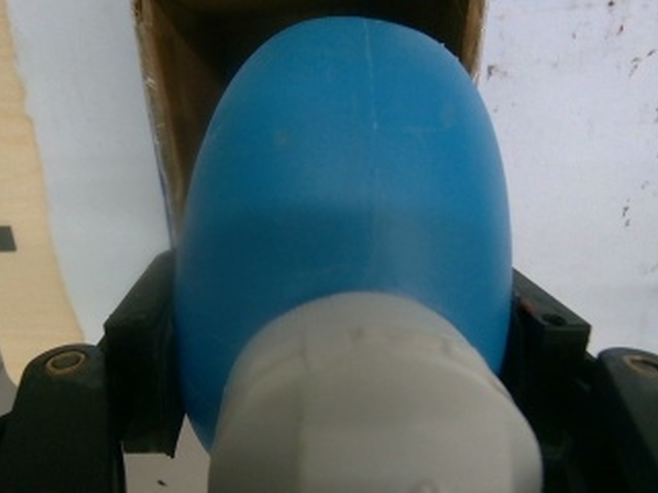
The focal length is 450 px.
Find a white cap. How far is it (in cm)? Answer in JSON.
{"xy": [369, 407], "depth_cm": 4.8}
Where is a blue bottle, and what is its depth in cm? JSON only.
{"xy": [348, 192], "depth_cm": 6.6}
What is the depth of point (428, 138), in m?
0.069
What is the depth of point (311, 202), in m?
0.066
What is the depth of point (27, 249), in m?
0.343
